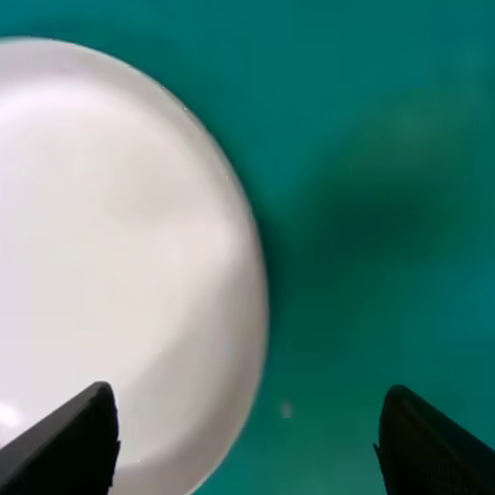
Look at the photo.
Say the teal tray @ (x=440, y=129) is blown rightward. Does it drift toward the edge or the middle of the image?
the edge

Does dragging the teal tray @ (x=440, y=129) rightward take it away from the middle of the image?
yes

